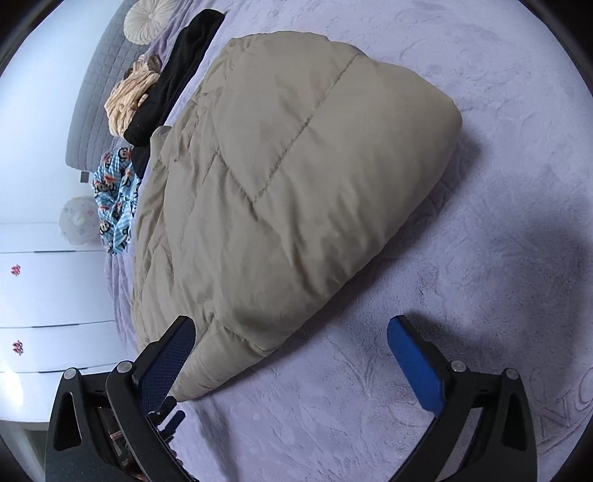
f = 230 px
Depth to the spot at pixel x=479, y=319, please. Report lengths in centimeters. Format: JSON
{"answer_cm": 8.4}
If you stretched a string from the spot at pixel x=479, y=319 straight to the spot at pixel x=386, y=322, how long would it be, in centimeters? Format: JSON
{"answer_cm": 5.8}
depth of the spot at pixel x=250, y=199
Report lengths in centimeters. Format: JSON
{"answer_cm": 11.3}
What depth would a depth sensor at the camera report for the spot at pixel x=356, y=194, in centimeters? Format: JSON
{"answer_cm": 8.2}
